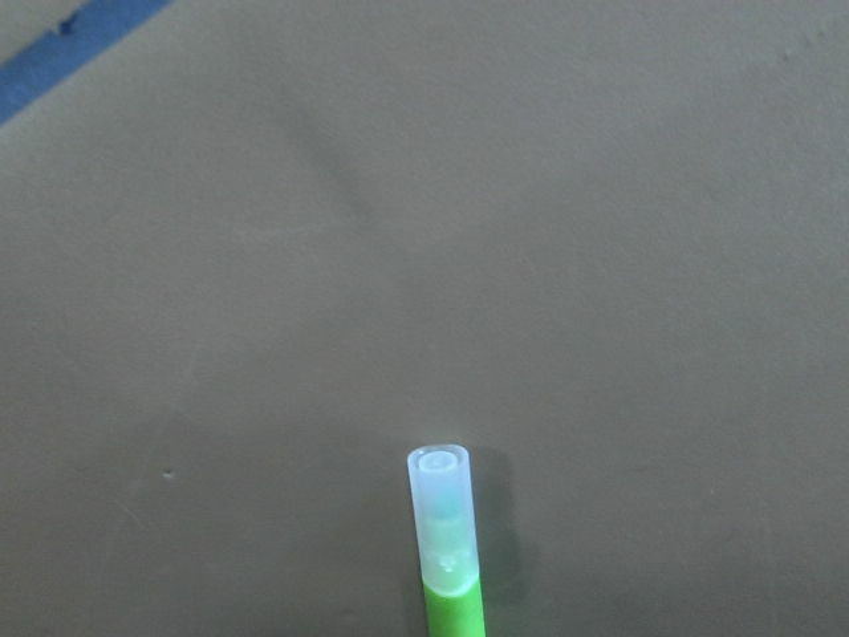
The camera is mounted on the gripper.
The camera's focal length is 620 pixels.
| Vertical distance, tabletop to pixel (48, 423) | 0 cm |
